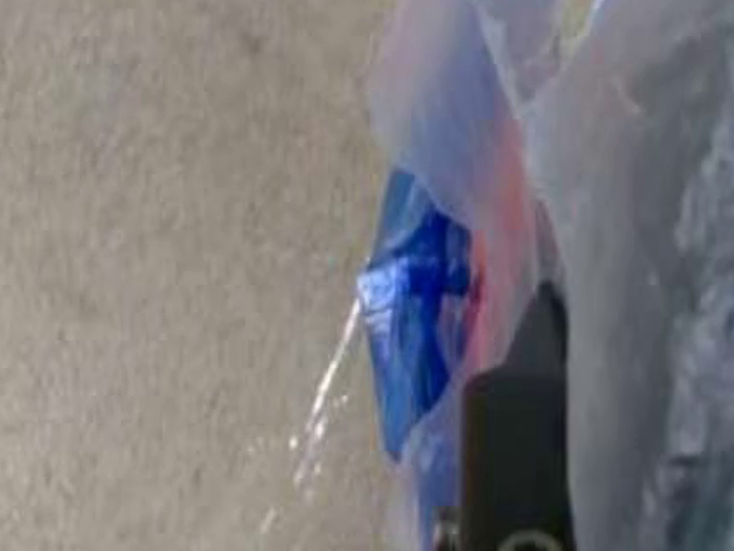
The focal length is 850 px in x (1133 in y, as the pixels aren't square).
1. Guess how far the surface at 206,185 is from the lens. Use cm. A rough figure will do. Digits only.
38
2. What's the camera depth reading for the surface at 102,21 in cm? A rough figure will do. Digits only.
37
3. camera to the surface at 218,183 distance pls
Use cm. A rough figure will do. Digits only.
38
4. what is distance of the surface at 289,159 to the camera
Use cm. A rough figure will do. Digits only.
39
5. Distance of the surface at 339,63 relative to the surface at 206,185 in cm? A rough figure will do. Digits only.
7
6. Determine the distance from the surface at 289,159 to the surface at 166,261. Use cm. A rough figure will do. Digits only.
6
